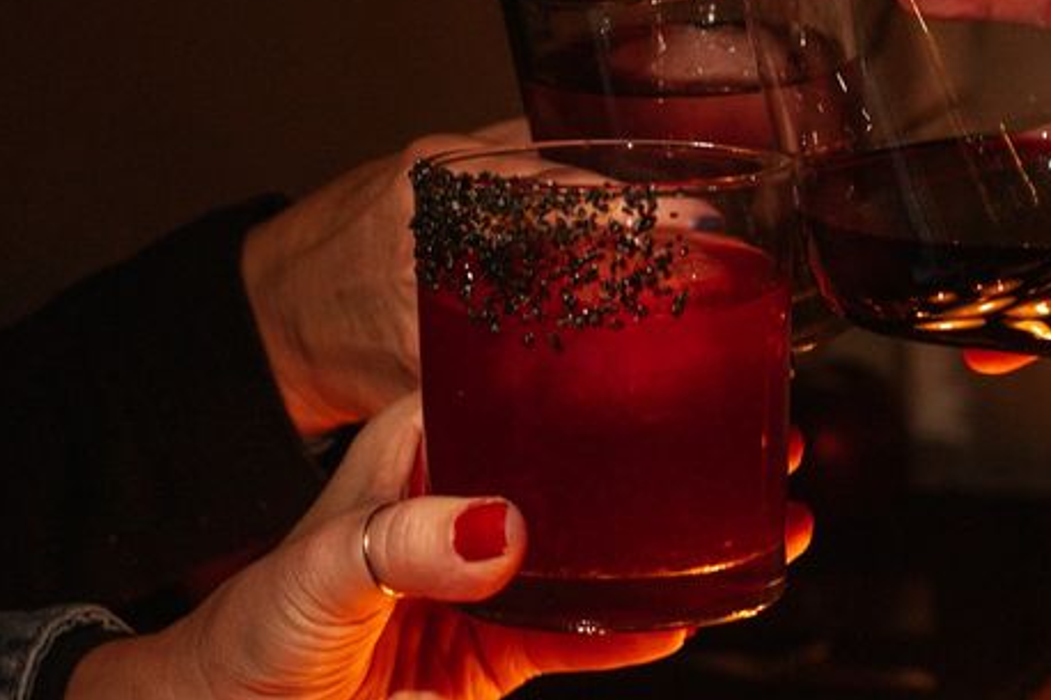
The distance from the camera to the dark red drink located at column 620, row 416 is 75 centimetres.
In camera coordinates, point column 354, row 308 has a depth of 102 centimetres.
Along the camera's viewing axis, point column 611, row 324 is 74 centimetres out.
